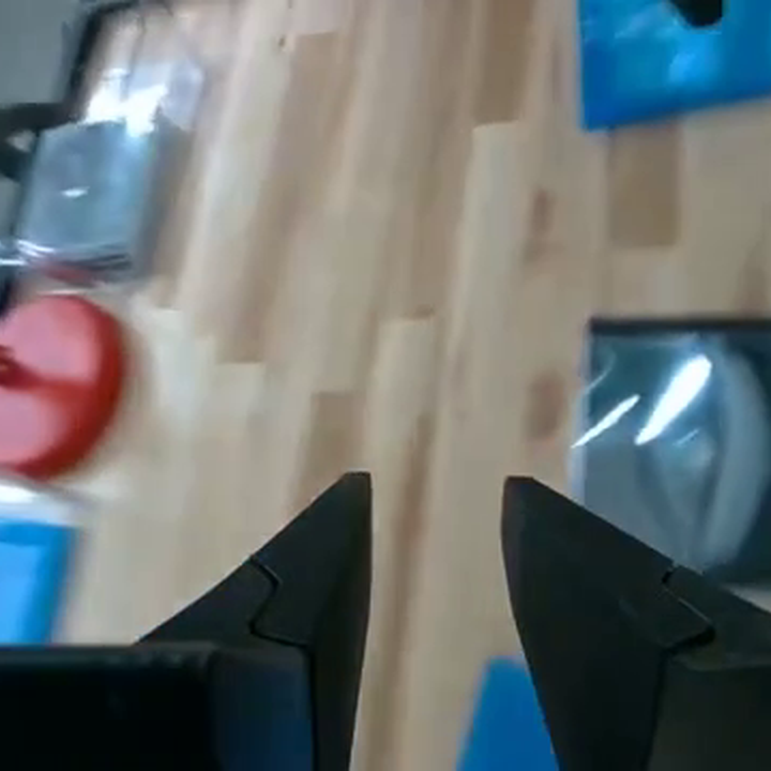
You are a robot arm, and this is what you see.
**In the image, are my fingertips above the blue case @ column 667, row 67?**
No.

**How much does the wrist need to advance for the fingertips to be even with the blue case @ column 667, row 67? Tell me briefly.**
37.6 centimetres in the pointing direction.

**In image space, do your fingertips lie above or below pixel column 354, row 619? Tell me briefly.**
The fingertips appear above pixel column 354, row 619 in the 2D image.

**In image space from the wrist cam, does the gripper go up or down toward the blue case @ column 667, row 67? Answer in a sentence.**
That's a move up.

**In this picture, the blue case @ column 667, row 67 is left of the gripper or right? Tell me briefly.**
Should be right.

